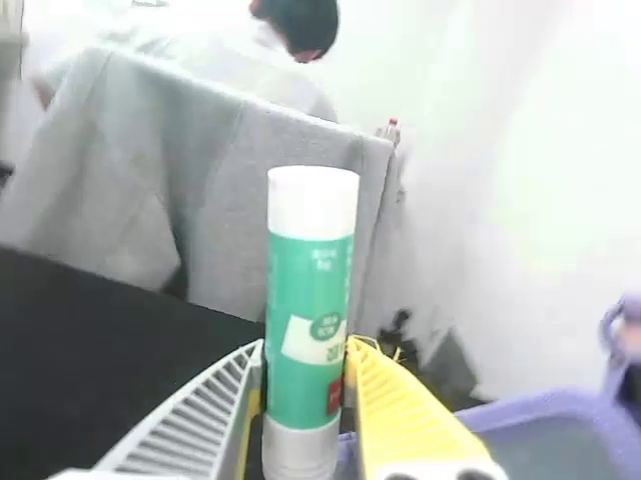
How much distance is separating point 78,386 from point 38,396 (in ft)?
0.10

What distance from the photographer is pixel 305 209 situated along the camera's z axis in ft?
0.31

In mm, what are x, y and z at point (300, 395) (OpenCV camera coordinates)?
(-2, 38, 107)

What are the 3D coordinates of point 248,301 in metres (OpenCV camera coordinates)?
(-0.089, 0.097, 0.664)

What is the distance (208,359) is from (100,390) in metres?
0.11

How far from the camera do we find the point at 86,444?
33.3 centimetres

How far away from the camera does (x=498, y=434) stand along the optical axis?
0.647 feet

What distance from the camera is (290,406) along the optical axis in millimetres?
108

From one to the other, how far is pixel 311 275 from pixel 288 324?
1.3 cm

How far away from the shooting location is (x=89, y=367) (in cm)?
39.9

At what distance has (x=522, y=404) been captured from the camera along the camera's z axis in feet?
0.64

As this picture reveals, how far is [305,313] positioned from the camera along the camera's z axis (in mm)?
101

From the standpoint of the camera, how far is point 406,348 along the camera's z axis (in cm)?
184.4

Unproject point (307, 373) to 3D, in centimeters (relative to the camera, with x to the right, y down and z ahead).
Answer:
(0.0, 3.2, 10.5)

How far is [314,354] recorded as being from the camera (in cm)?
10.4

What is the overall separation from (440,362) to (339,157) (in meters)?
1.16

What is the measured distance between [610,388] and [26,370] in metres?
0.40
